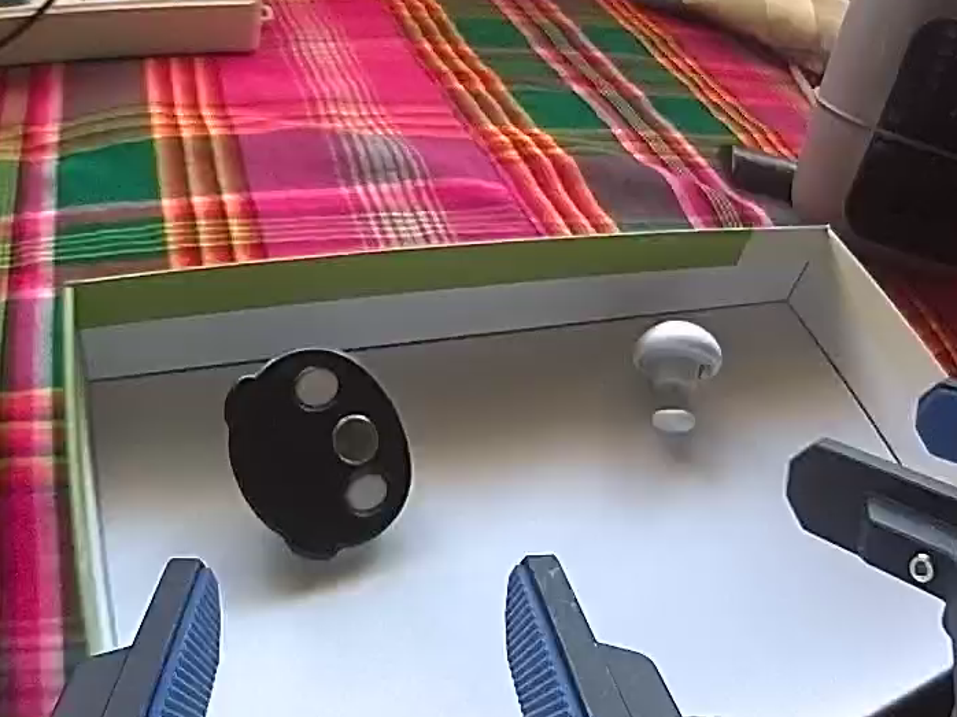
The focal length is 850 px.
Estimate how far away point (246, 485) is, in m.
0.185
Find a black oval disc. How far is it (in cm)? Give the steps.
Pixel: (320, 455)
Opposite edges: (273, 360), (364, 543)
Size in pixels = √((364 - 273)² + (543 - 360)²) = 204 px
Physical size ≈ 4.6 cm
Depth = focal length × physical size / size in pixels = 850 × 4.6 / 204 = 19.2 cm
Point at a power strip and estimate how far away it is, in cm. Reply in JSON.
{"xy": [4, 17], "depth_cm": 31.4}
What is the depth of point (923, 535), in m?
0.116
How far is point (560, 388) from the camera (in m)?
0.233
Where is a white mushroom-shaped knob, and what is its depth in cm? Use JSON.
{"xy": [679, 366], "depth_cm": 22.3}
